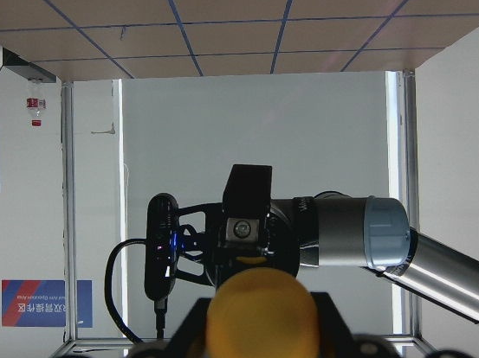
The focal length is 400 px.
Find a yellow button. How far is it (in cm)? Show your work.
Position in the image: (262, 328)
Edge pixels: (207, 323), (317, 323)
Size in pixels = 317 - 207 = 110 px
True size ≈ 3.8 cm
Depth = focal length × true size / size in pixels = 400 × 3.8 / 110 = 13.8 cm
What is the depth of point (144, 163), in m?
2.552
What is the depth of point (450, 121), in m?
2.315
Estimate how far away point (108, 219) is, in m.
2.579
